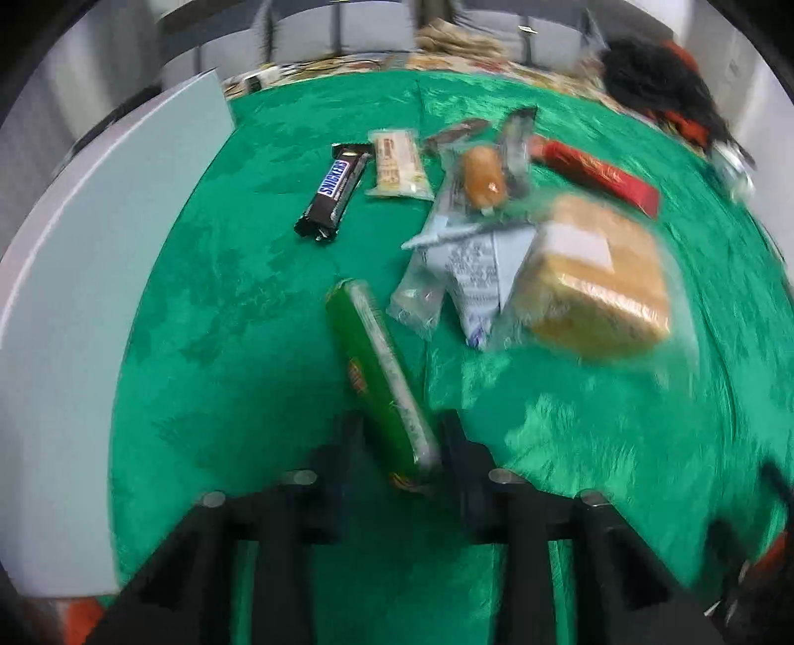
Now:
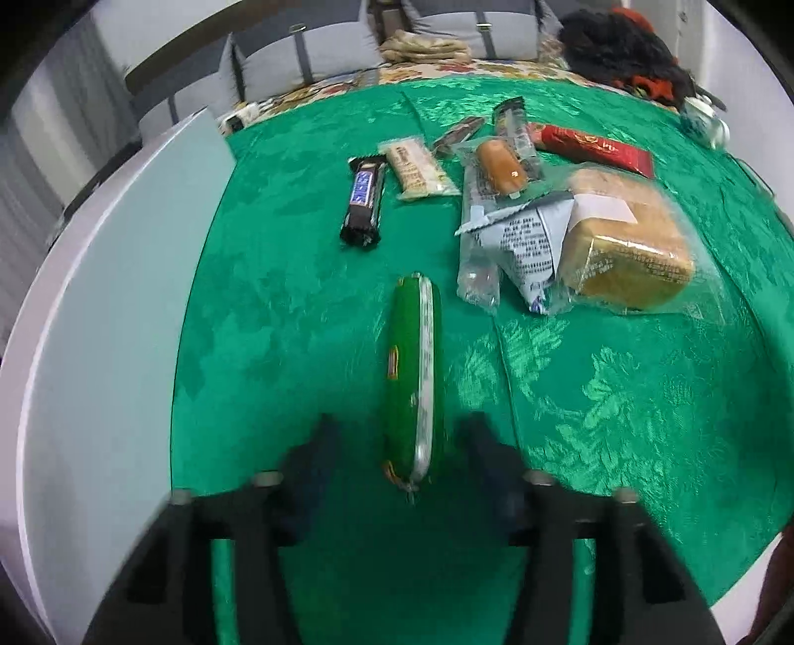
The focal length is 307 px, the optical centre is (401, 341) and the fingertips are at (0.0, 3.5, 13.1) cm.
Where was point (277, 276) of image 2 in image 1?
[233, 257]
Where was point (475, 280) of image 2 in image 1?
[412, 299]
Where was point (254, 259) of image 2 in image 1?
[219, 235]
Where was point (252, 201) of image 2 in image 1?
[235, 172]
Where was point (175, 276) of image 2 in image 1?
[142, 241]
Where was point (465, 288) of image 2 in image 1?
[398, 306]
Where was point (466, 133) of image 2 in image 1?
[463, 134]
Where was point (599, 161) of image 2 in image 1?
[600, 189]
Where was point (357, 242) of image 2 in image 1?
[311, 235]
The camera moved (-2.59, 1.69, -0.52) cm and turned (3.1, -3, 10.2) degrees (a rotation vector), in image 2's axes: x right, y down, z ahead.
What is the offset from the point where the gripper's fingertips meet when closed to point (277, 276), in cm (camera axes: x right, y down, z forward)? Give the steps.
In image 1: (233, 257)
Lens distortion: too large to triangulate
Depth ~ 18.6 cm
Right of the camera ~ -8.1 cm
Down from the camera ~ -4.2 cm
Offset = (right, down, depth) - fingertips = (-8.1, -4.2, 18.6) - (0.0, 3.5, 13.1) = (-8.1, -7.7, 5.5) cm
Between the fingers? no
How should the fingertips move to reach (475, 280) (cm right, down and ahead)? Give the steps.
In image 1: (412, 299)
Lens distortion: small
Without the rotation = (412, 299) rotated by (-3.1, 3, -10.2) degrees = (422, 313)
Shift in x = 422 - 475 = -53 px
Pixels from centre = 422 - 401 = 21 px
Depth = (focal length * move right - pixels from centre * move ahead) / shift = (307 * (-2.59) - 21 * (-0.52)) / (-53) = (-795.13 - (-10.92)) / (-53) = -784.21 / (-53) = 14.8 cm
Right of the camera ~ 3.7 cm
Down from the camera ~ -3.1 cm
Offset = (right, down, depth) - fingertips = (3.7, -3.1, 14.8) - (0.0, 3.5, 13.1) = (3.7, -6.6, 1.7) cm
Between the fingers? no
